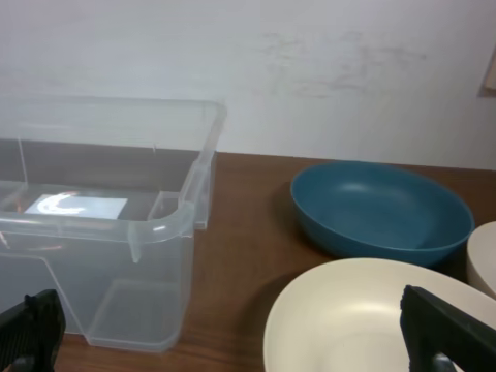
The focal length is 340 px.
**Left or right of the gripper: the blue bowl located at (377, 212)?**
Right!

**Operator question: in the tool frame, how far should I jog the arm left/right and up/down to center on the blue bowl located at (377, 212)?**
It's 206 millimetres right and 151 millimetres down in the gripper's frame.

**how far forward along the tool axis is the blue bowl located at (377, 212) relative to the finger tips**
Around 327 millimetres forward.

